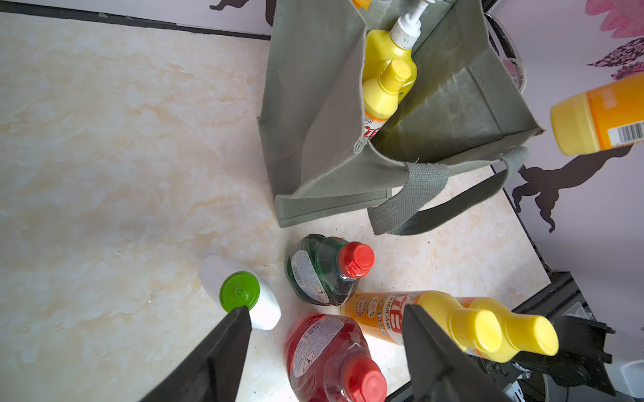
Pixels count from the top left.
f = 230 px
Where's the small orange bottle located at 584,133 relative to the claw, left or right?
right
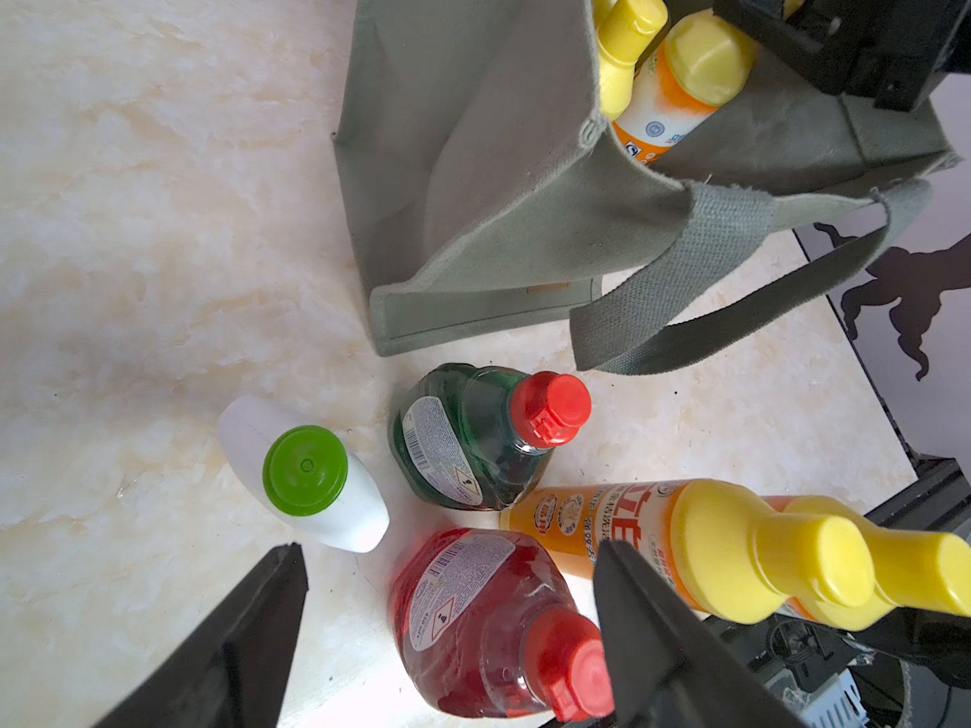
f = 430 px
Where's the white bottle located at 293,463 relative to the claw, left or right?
left
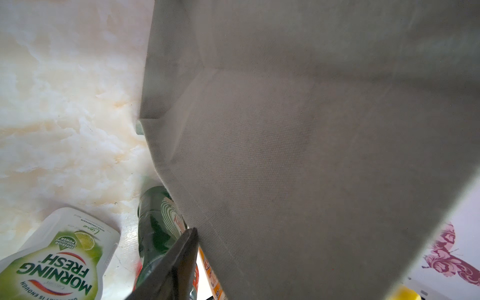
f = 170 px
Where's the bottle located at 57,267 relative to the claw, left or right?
left
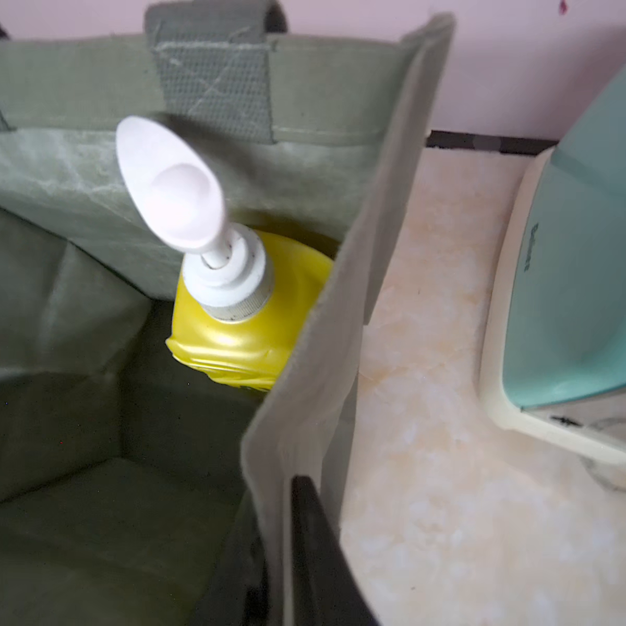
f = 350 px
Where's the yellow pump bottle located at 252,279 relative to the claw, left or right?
left
